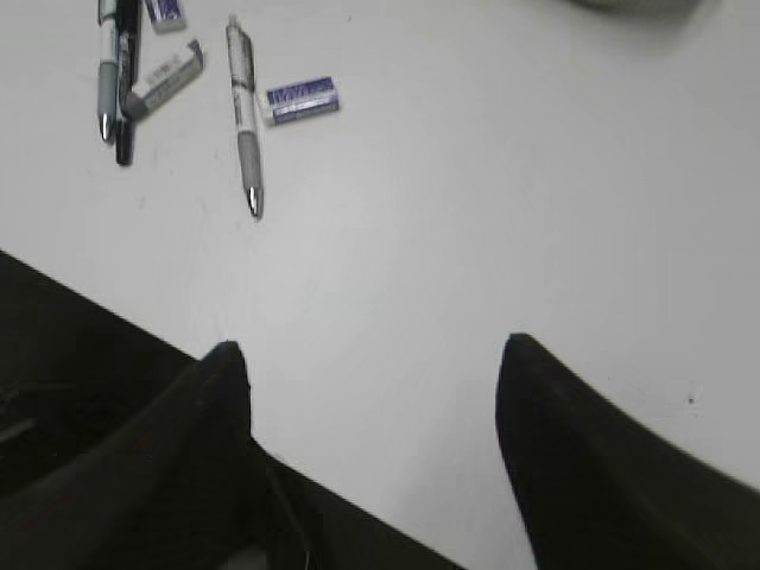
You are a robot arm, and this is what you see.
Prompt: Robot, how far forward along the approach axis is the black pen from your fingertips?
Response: 0.313 metres from the fingertips.

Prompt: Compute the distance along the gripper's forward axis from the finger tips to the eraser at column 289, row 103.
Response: 0.267 metres more.

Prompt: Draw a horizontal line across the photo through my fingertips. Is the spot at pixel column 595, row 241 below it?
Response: No.

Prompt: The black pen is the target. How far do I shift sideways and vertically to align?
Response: I'd say 0.152 metres to the left and 0.059 metres up.

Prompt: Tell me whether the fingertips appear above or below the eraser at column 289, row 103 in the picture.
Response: The fingertips appear below the eraser at column 289, row 103 in the picture.

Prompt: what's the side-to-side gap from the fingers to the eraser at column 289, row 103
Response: About 0.049 metres to the left, I think.

